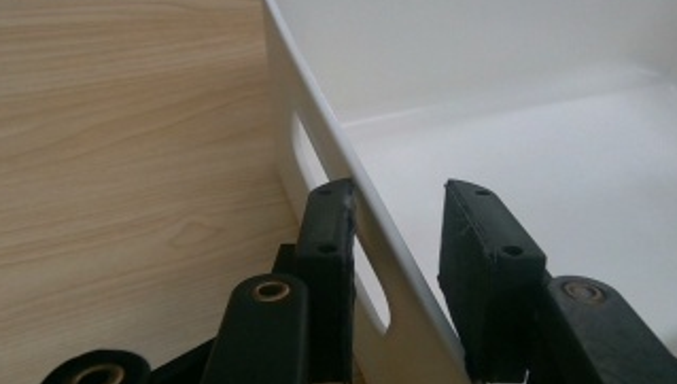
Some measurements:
Tell me if point (198,77) is nearer to the camera than 20 cm. Format: JSON
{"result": false}
Locate the bin and estimate the distance from the camera (centimeters). Format: JSON
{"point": [525, 162], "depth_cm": 23.6}
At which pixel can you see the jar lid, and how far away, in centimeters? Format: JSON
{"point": null, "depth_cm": null}
